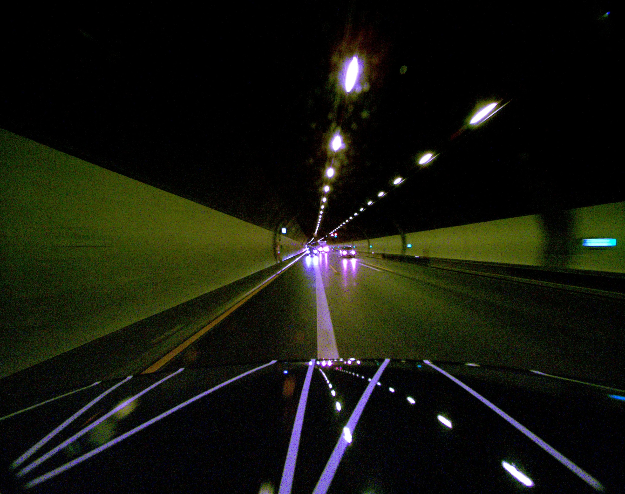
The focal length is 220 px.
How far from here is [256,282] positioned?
34.4 feet

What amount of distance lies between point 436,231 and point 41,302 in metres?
26.2

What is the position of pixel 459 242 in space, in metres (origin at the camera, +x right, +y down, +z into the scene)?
(13.06, -0.60, 19.64)

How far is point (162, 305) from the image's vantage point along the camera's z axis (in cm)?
534

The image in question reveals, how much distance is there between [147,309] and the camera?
4.87 meters

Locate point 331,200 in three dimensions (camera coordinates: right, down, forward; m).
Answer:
(2.43, -6.77, 30.24)

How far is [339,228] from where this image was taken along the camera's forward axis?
72810mm

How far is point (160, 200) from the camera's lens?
17.9ft

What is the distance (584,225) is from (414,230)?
17342 mm

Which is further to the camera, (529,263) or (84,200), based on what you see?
(529,263)

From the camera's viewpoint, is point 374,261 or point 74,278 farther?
point 374,261

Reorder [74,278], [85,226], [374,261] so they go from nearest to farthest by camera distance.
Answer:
[74,278] < [85,226] < [374,261]

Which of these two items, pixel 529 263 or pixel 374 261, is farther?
pixel 374 261

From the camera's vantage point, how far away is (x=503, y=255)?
14.9 meters

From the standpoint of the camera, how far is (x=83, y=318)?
3.60m

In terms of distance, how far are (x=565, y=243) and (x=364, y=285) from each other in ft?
37.0

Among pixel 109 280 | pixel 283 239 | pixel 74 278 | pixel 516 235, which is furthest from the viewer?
pixel 283 239

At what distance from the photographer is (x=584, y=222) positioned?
10412mm

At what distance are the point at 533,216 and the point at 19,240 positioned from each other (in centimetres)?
1936

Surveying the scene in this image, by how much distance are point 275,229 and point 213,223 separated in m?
12.2

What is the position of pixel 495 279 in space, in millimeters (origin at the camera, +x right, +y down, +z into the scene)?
(7571, 1251, 9147)

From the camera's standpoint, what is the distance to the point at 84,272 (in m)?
3.76

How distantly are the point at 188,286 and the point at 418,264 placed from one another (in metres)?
14.6
